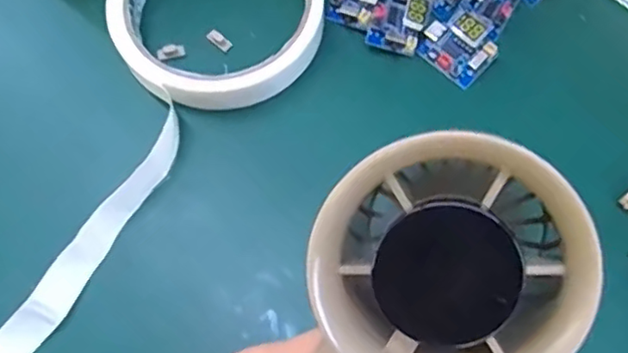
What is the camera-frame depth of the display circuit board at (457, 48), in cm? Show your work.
Edges: (432, 22), (489, 65)
True size parallel to the image plane ≈ 3.1 cm
Size in pixels = √((489 − 432)² + (65 − 22)²) = 71 px
Focal length ≈ 600 px
Distance from the camera = focal length × true size ÷ size in pixels = 600 × 3.1 ÷ 71 = 26.2 cm
